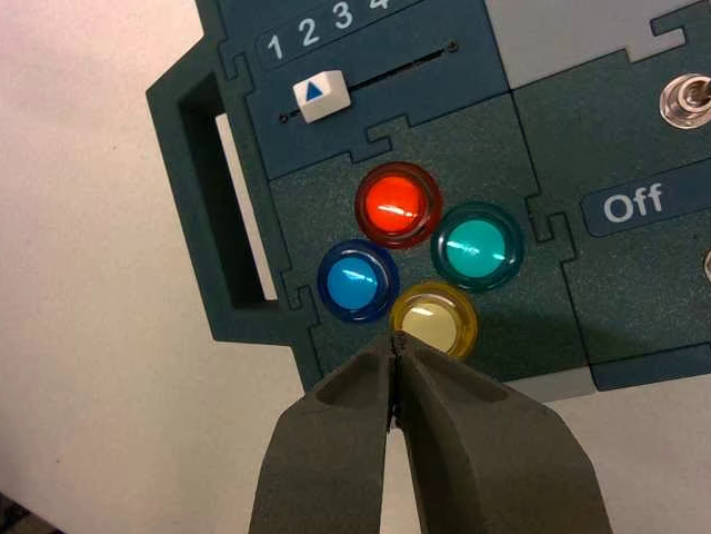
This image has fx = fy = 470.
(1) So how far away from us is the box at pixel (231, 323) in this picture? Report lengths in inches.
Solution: ~8.0 in
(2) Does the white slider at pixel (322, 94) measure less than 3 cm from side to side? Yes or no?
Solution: yes
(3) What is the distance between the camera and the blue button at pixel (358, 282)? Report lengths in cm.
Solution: ~17.7 cm
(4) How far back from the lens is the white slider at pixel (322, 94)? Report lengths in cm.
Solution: ~16.8 cm
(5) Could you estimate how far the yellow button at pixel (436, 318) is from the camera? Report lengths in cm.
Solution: ~17.0 cm
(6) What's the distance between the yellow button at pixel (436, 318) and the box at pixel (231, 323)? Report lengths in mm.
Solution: ~89 mm
